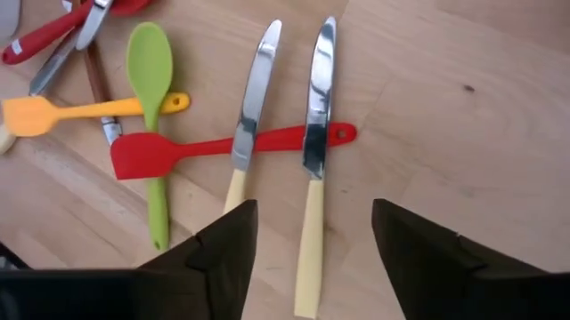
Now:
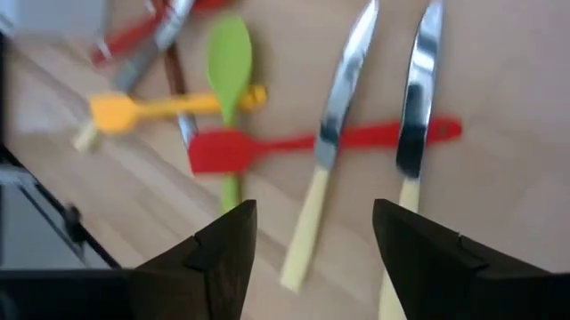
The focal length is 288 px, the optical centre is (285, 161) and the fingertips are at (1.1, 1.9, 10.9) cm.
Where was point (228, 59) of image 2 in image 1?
[148, 63]
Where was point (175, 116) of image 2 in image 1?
[98, 118]
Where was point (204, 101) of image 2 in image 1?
[127, 104]
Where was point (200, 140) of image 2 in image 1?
[124, 144]
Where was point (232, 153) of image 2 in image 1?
[156, 157]
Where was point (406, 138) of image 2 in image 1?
[310, 141]
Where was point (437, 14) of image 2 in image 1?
[330, 29]
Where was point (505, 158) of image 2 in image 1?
[390, 158]
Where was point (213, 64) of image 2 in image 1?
[133, 68]
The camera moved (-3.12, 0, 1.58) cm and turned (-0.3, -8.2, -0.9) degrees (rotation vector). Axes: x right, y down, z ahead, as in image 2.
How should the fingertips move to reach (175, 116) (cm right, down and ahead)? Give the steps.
Same point in image 1: (98, 118)
Lens distortion: small
Without the rotation = (98, 118) rotated by (0.3, 8.2, 0.9) degrees = (152, 117)
Shift in x = 152 - 175 = -23 px
Pixels from centre = 152 - 285 = -133 px
Depth = (focal length * move right - pixels from centre * move ahead) / shift = (288 * (-3.12) - (-133) * 1.58) / (-23) = (-898.56 - (-210.14)) / (-23) = -688.42 / (-23) = 29.9 cm
Right of the camera ~ -11.6 cm
Down from the camera ~ -4.8 cm
Offset = (right, down, depth) - fingertips = (-11.6, -4.8, 29.9) - (1.1, 1.9, 10.9) = (-12.7, -6.7, 19.0) cm
If I closed now, would that point be between the fingertips? no
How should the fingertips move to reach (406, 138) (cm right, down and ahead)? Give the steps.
Same point in image 1: (310, 141)
Lens distortion: small
Without the rotation = (310, 141) rotated by (0.3, 8.2, 0.9) degrees = (353, 140)
Shift in x = 353 - 406 = -53 px
Pixels from centre = 353 - 285 = 68 px
Depth = (focal length * move right - pixels from centre * move ahead) / shift = (288 * (-3.12) - 68 * 1.58) / (-53) = (-898.56 - 107.44) / (-53) = -1006 / (-53) = 19.0 cm
Right of the camera = (x - centre x) * depth / focal length = (406 - 285) * 19.0 / 288 = 8.0 cm
Down from the camera = (y - centre y) * depth / focal length = (138 - 161) * 19.0 / 288 = -1.5 cm
Offset = (right, down, depth) - fingertips = (8.0, -1.5, 19.0) - (1.1, 1.9, 10.9) = (6.9, -3.4, 8.1) cm
If I closed now, would that point be between the fingertips? no
